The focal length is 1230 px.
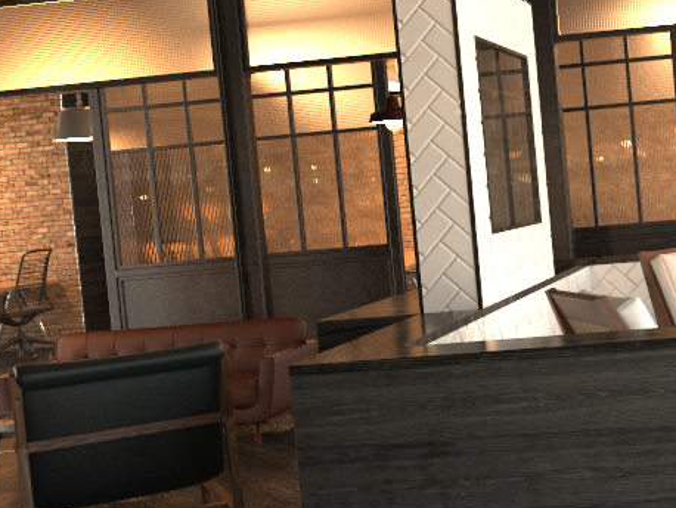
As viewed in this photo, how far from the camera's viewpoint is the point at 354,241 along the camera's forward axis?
9.05 meters

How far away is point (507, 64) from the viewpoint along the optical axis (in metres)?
5.19

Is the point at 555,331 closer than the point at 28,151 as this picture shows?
Yes

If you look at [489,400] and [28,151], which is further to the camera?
[28,151]

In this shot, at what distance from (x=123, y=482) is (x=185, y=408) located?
0.33 metres

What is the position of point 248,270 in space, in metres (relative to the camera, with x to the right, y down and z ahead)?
(-0.52, 0.10, 8.17)

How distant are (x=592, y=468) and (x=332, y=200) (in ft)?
19.6

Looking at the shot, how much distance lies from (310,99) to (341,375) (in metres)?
5.81

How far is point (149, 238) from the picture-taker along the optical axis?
9.60 m

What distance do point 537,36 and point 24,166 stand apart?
8121 millimetres

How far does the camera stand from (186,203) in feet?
31.1

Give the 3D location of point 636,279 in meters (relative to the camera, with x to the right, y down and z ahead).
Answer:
(1.60, 0.15, 6.54)

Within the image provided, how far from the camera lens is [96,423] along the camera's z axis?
4.80m

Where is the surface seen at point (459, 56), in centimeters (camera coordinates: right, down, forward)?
(43, -71, 448)

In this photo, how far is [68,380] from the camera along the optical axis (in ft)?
15.4

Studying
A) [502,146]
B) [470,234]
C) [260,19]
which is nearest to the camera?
[470,234]

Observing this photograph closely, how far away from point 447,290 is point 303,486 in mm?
1247

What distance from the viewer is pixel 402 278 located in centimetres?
891

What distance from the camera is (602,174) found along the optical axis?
836 centimetres

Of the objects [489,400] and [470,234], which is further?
[470,234]

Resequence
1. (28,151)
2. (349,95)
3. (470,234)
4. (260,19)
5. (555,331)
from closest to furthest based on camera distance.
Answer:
1. (470,234)
2. (555,331)
3. (260,19)
4. (349,95)
5. (28,151)

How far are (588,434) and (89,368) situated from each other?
2.08 metres

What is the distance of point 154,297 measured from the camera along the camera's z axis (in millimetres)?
9616
